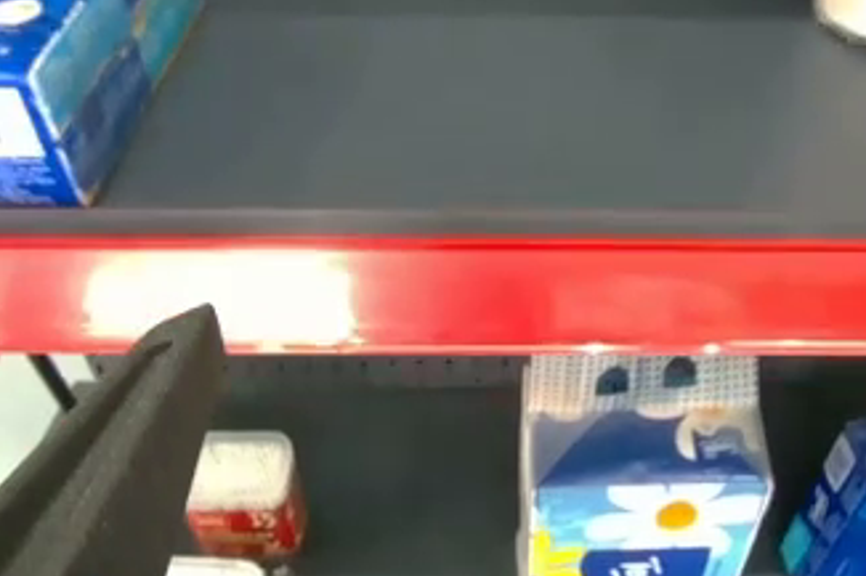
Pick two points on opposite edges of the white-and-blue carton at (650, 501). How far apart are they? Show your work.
Real size ~ 13.8 cm
Endpoints: (521, 501), (766, 501)
Apparent size = 766 - 521 = 245 px
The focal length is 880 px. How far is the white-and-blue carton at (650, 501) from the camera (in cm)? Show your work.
Depth = focal length * real size / apparent size = 880 * 13.8 / 245 = 49.6 cm
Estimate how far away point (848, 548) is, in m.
0.607
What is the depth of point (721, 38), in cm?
37.5
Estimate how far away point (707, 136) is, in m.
0.324
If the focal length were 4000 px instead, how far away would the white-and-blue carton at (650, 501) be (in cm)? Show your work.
Depth = focal length * real size / apparent size = 4000 * 13.8 / 245 = 225.3 cm
